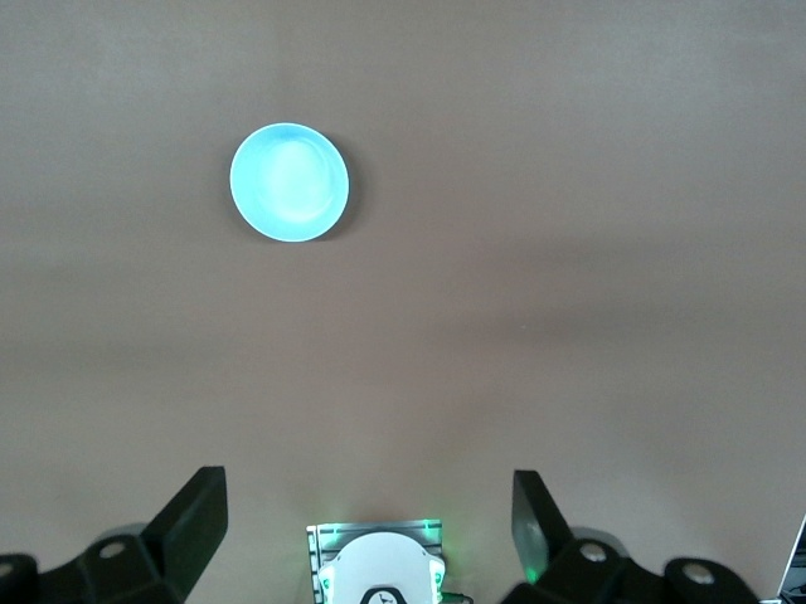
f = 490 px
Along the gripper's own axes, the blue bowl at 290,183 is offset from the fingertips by 114 millimeters left, 149 millimeters up and 396 millimeters forward.
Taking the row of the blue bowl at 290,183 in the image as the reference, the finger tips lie below it.
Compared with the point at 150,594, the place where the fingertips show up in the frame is higher.
